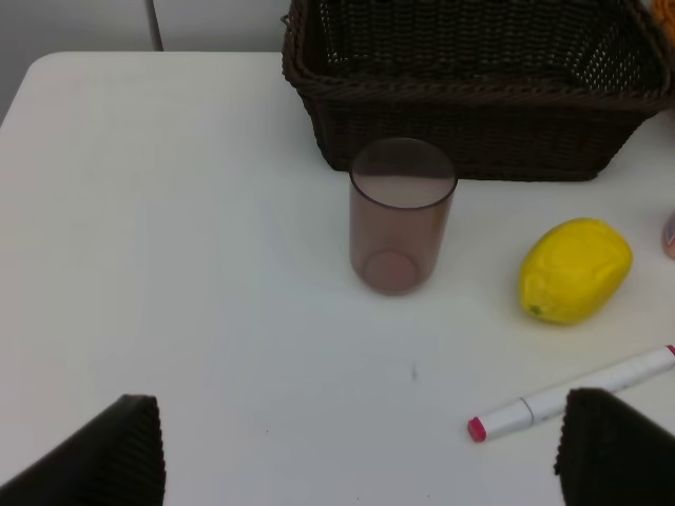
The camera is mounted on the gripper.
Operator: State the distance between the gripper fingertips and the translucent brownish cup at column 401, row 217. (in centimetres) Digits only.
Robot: 26.7
